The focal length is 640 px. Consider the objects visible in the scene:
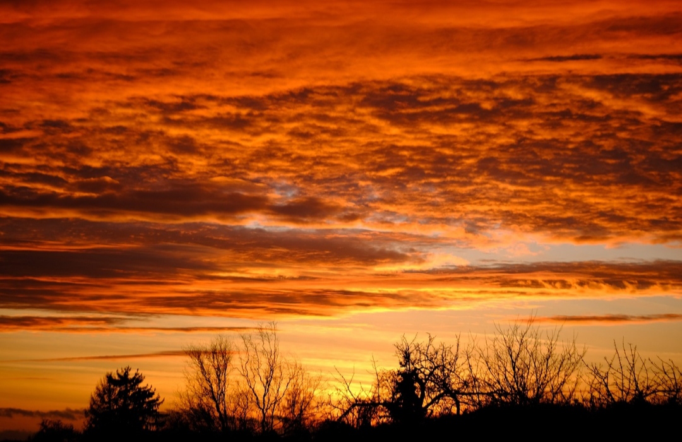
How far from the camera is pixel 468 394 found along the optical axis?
13641mm

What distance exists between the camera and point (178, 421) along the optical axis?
41031 mm

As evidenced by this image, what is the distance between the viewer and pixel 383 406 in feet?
47.8

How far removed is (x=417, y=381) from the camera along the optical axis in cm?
1580

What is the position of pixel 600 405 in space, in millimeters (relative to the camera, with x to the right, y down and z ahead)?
(4997, 3548, 12289)

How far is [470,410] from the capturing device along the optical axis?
1533 cm

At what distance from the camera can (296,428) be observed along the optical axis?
1967 cm

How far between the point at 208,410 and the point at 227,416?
1.78 m

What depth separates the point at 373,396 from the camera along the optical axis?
50.0ft

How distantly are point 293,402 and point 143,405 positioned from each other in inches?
1677

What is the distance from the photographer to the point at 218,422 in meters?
41.2

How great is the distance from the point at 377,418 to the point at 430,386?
7.38 ft

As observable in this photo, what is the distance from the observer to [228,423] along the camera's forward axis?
131 ft

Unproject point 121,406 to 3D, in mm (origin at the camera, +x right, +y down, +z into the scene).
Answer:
(-25298, 21367, 73500)

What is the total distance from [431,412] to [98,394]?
69.7 metres

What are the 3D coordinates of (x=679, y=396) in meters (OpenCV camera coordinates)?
(6.08, 3.16, 11.46)

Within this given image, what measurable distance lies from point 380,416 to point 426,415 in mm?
1207

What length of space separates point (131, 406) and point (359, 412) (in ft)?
219
